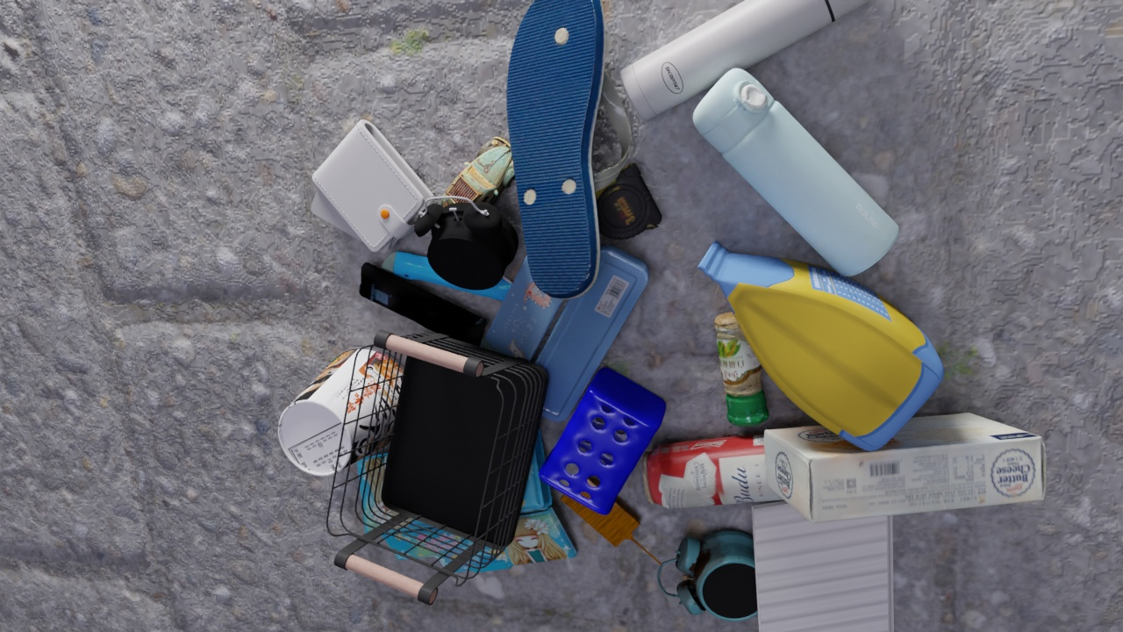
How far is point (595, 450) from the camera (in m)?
0.790
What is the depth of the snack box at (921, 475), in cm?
71.1
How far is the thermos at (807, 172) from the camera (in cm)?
70.8
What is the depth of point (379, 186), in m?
0.839
